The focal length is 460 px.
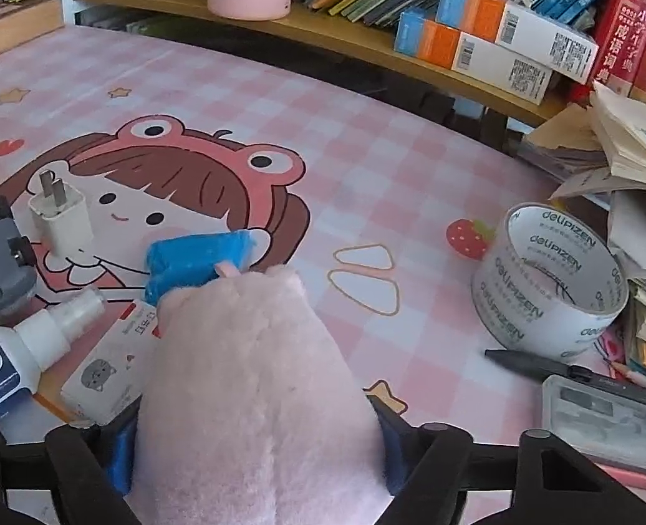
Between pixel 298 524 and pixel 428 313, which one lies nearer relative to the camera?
pixel 298 524

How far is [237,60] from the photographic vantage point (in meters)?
0.427

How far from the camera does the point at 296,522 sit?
84mm

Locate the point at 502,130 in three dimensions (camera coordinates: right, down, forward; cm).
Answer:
(22.3, -16.3, 52.8)

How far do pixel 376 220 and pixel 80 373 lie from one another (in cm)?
18.5

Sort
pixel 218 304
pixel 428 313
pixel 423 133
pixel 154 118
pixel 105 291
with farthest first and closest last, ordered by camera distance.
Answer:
pixel 423 133, pixel 154 118, pixel 428 313, pixel 105 291, pixel 218 304

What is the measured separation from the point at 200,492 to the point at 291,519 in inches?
0.77

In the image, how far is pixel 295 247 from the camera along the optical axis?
0.818 feet

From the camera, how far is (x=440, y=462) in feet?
0.255

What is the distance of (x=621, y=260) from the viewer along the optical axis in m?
0.221

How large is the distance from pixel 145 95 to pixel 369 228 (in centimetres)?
22.5

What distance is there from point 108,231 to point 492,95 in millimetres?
332

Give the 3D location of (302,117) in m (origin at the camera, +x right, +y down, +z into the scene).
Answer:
(-0.014, -0.114, 0.355)

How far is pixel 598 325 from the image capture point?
19.7 cm

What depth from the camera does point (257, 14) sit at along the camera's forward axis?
409mm

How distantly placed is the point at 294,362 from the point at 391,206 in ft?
0.654

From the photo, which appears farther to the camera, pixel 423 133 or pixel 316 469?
pixel 423 133

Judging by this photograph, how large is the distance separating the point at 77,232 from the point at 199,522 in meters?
0.183

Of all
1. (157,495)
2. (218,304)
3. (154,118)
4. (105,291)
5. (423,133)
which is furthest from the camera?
(423,133)

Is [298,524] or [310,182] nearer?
[298,524]

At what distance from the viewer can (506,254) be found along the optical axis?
21.9 cm

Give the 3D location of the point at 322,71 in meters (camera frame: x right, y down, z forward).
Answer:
(0.004, -0.199, 0.458)

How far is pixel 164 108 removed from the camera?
0.339m
